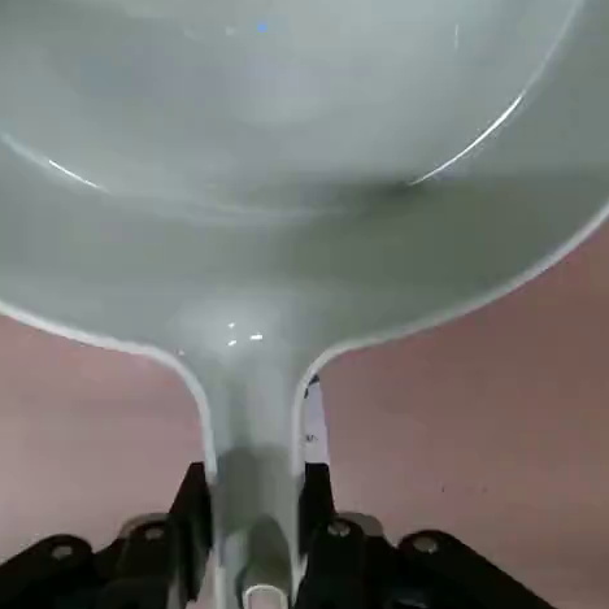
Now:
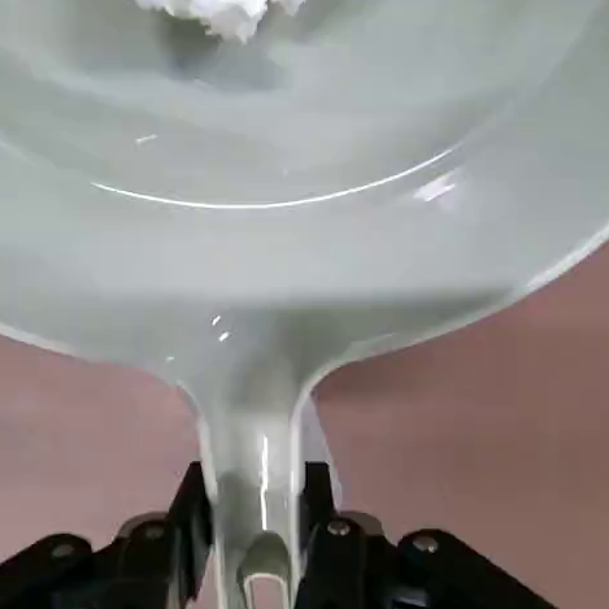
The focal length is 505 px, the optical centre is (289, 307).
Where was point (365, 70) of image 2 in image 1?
[479, 55]
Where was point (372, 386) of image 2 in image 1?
[453, 336]
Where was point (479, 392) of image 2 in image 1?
[550, 335]
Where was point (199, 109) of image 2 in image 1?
[311, 102]
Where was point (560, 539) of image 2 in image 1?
[605, 447]
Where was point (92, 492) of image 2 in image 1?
[198, 436]
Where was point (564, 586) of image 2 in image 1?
[602, 482]
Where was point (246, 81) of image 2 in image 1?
[358, 71]
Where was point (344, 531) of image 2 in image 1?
on the gripper
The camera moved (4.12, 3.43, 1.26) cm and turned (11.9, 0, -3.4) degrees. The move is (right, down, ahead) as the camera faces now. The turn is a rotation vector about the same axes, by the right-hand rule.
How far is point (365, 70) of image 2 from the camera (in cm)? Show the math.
Match in image 1: (479, 55)
Lens distortion: small
Corrected for the turn = (479, 55) rotated by (-11.9, 0, 3.4) degrees = (476, 186)
Disparity in y = 186 − 70 = 116 px
Pixels from centre = 186 − 307 = -121 px
Depth = (focal length × move down − pixels from centre × move ahead) ÷ disparity = (505 × 3.43 − (-121) × 1.26) ÷ 116 = (1732.15 − (-152.46)) ÷ 116 = 1884.61 ÷ 116 = 16.2 cm
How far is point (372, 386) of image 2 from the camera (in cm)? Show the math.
Match in image 1: (453, 336)
Lens distortion: small
Corrected for the turn = (453, 336) rotated by (-11.9, 0, 3.4) degrees = (454, 454)
Disparity in x = 454 − 372 = 82 px
Pixels from centre = 454 − 289 = 165 px
Depth = (focal length × move right − pixels from centre × move ahead) ÷ disparity = (505 × 4.12 − 165 × 1.26) ÷ 82 = (2080.6 − 207.9) ÷ 82 = 1872.7 ÷ 82 = 22.8 cm
